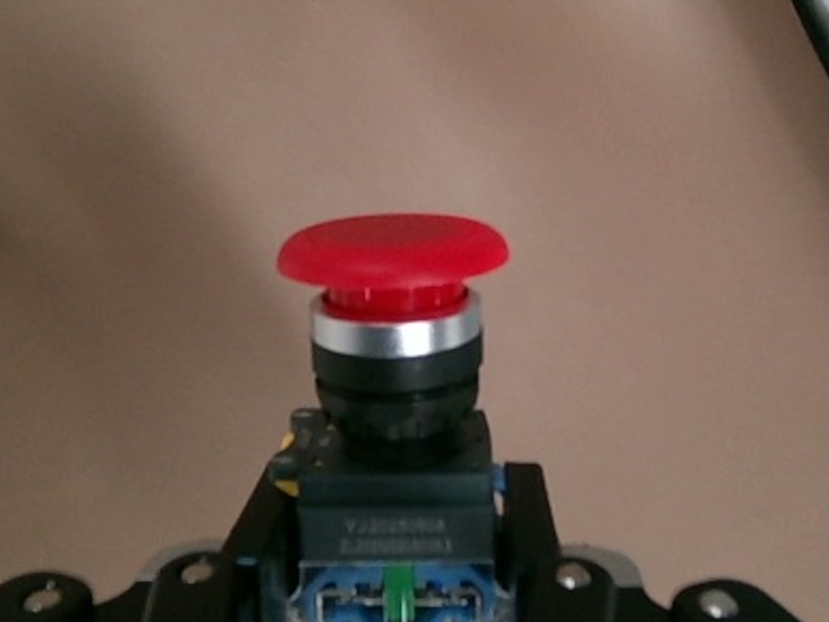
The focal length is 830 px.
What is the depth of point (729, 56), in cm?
53.7
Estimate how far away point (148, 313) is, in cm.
46.9
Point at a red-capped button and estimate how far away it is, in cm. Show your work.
Pixel: (385, 266)
Opposite edges: (278, 267), (494, 267)
Apparent size = 494 - 278 = 216 px
Actual size ≈ 3.5 cm
Depth = focal length * actual size / apparent size = 830 * 3.5 / 216 = 13.4 cm
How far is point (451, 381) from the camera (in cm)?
13.4
